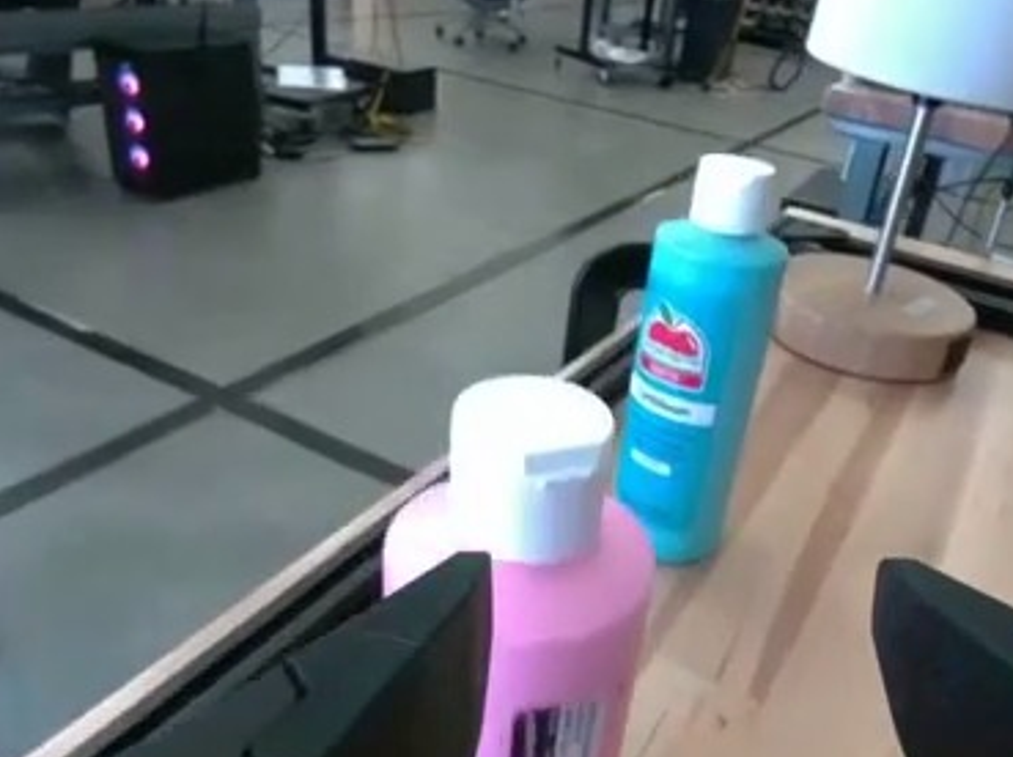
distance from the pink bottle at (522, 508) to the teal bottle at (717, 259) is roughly 189 millimetres
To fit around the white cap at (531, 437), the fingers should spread 25 millimetres.
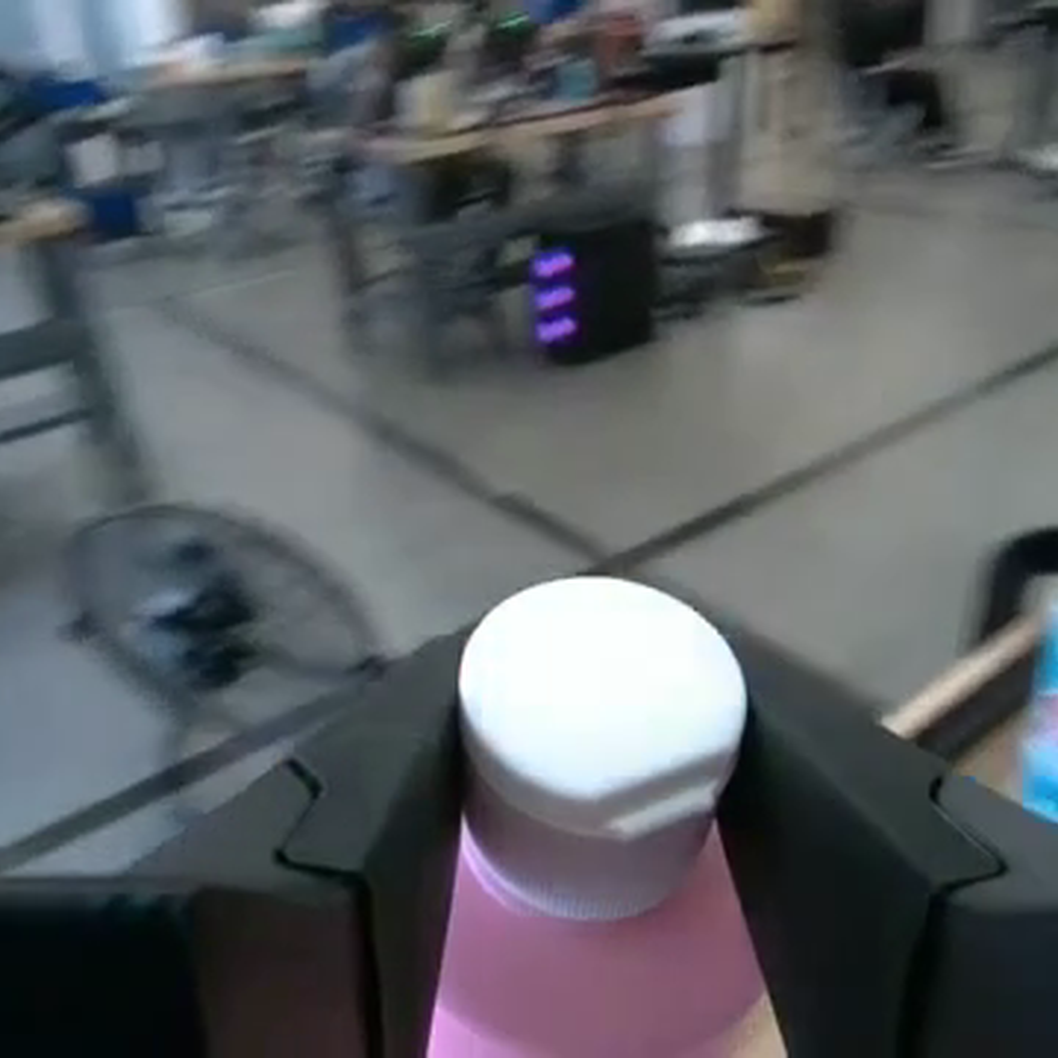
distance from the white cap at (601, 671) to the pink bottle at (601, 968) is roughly 31 millimetres
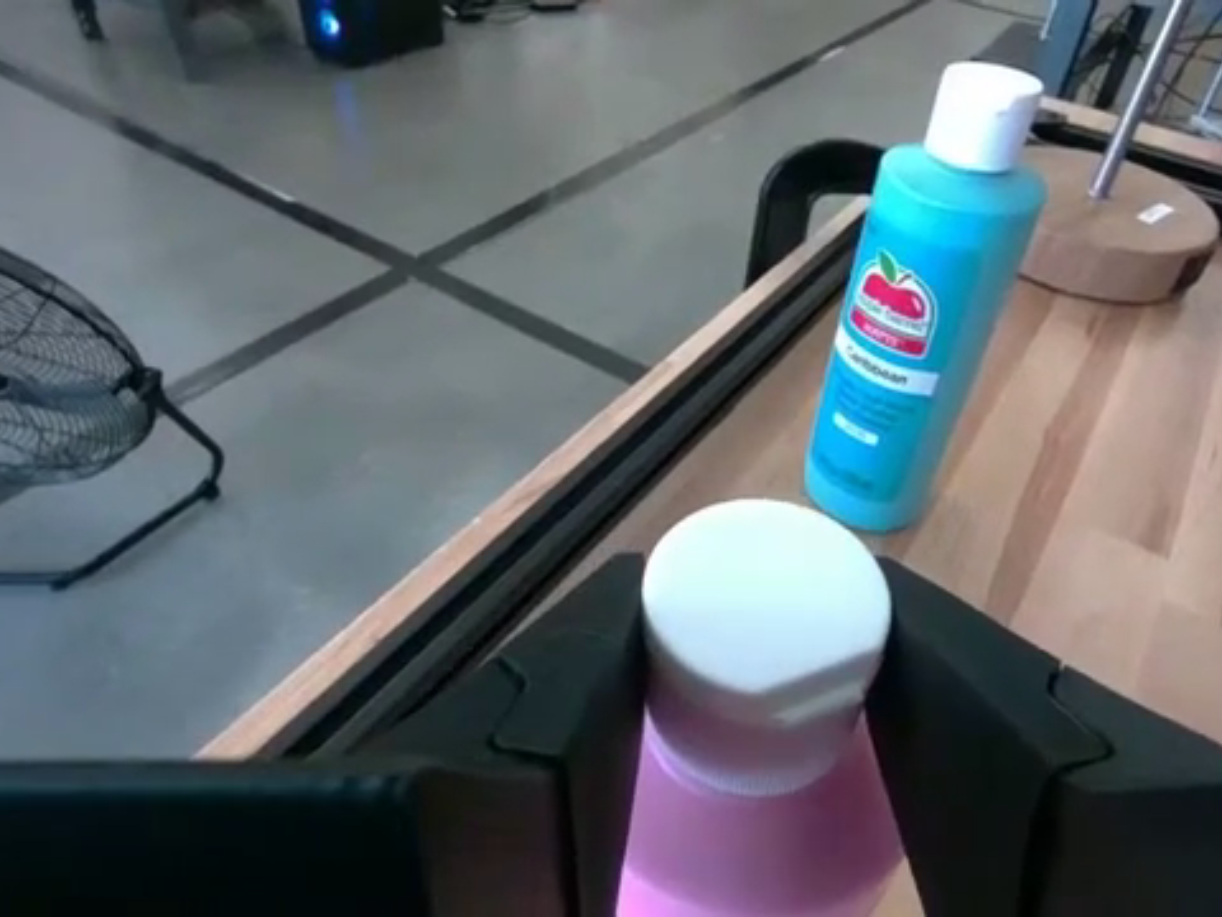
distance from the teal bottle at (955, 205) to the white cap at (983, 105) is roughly 26 millimetres
